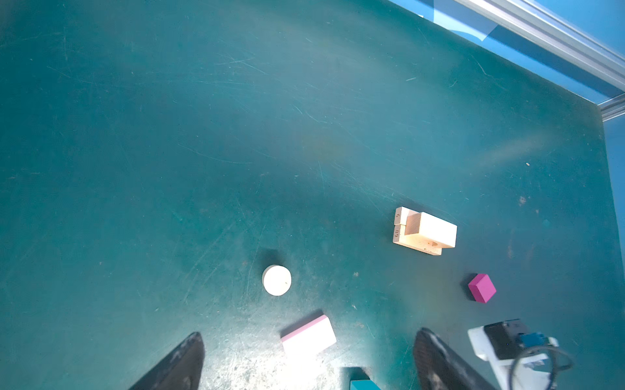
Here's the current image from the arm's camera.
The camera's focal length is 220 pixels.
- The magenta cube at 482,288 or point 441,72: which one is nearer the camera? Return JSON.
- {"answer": "magenta cube at 482,288"}
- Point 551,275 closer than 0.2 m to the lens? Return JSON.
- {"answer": false}
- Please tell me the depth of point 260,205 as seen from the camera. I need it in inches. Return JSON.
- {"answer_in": 10.8}
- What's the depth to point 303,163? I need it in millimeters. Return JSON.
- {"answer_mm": 297}
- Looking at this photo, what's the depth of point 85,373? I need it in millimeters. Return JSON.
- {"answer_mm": 205}
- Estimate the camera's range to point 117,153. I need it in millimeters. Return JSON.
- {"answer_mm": 239}
